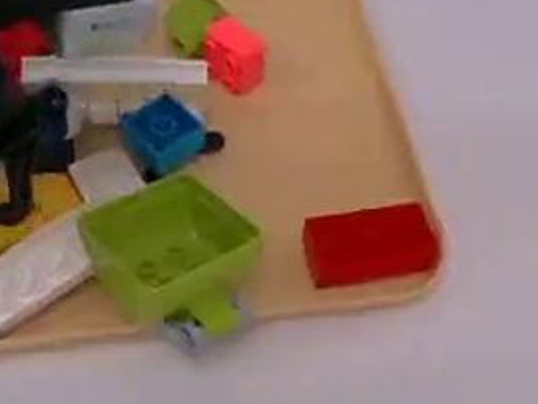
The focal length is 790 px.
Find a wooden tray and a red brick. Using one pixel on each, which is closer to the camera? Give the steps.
Wooden tray: at (367, 82), depth ≈ 48.8 cm
Red brick: at (371, 245), depth ≈ 39.8 cm
Comparison: 39.8 < 48.8
Closer to the camera: red brick
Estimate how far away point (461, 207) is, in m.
0.45
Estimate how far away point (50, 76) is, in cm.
41.0
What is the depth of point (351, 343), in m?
0.40
